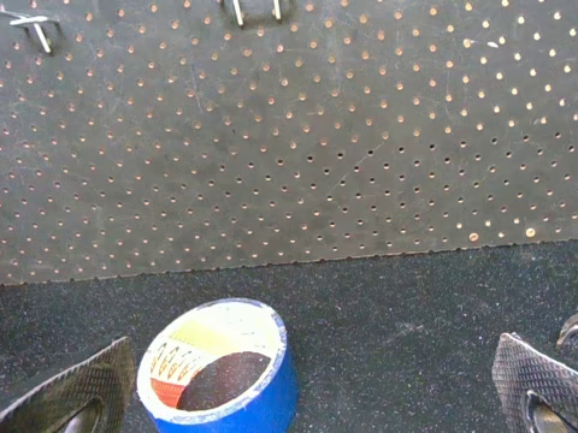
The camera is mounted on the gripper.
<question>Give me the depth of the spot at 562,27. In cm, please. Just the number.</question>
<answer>28.1</answer>
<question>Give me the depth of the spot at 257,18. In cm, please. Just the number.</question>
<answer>29.9</answer>
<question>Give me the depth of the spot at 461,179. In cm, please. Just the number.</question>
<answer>33.7</answer>
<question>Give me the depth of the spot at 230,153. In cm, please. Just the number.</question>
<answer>34.5</answer>
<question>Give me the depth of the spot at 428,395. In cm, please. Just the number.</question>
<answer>24.5</answer>
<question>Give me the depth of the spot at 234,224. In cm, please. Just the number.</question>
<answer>37.4</answer>
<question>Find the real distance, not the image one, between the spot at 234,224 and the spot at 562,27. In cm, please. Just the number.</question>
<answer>31.0</answer>
